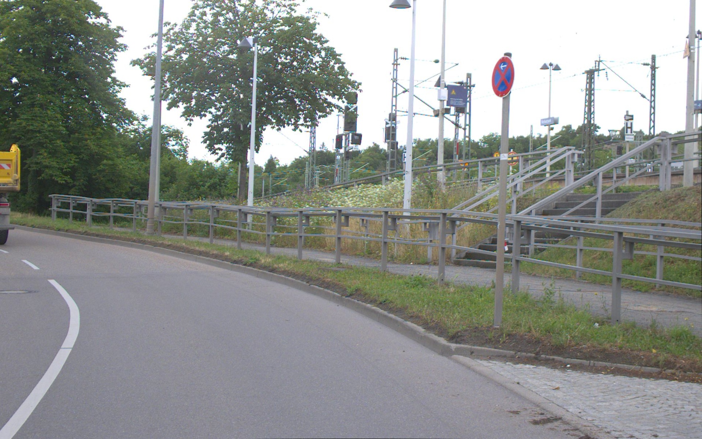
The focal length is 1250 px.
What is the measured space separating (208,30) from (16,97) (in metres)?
15.0

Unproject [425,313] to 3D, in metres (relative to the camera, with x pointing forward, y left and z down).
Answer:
(14.31, -0.88, 1.11)

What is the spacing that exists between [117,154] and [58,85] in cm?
386

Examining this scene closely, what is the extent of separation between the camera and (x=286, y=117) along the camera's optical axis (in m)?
41.7

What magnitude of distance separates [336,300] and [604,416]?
9.35m

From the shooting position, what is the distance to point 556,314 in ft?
44.3

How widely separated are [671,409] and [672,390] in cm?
92

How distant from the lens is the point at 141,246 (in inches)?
1286

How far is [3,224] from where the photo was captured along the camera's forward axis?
32.9m

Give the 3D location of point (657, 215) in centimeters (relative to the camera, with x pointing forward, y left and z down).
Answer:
(2222, -548, 1)

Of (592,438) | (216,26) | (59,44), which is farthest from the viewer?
(59,44)

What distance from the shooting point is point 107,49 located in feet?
179

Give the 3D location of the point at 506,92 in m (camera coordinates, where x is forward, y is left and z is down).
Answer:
(12.55, -1.59, -1.22)

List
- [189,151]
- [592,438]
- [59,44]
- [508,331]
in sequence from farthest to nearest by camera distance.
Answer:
[189,151]
[59,44]
[508,331]
[592,438]

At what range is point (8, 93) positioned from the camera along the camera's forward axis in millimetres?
52913

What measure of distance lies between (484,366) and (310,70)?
101 ft

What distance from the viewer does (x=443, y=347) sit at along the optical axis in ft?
41.0

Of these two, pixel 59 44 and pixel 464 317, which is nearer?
pixel 464 317

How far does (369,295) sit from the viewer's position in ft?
55.3

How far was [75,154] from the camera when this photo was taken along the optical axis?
174ft

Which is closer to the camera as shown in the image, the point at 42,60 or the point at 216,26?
the point at 216,26

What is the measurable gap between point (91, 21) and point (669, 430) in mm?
49243

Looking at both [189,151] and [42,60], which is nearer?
[42,60]
